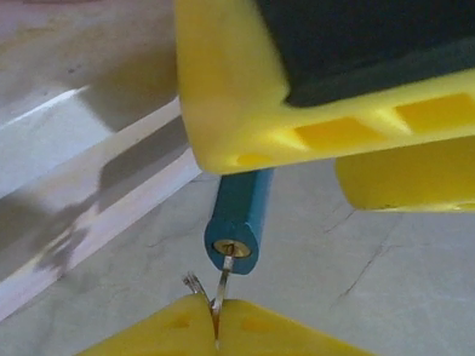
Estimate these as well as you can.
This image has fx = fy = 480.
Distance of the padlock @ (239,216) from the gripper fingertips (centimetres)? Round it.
about 2 centimetres
